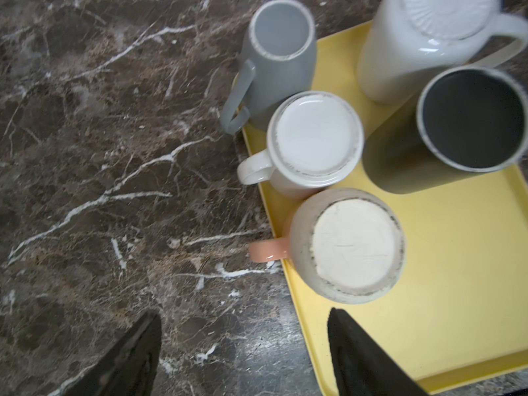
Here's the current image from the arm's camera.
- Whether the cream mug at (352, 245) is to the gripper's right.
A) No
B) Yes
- B
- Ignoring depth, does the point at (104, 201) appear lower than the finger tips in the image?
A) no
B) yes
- A
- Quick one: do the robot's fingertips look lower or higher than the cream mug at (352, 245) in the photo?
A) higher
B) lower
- B
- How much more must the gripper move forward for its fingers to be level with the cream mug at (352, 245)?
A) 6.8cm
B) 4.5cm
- A
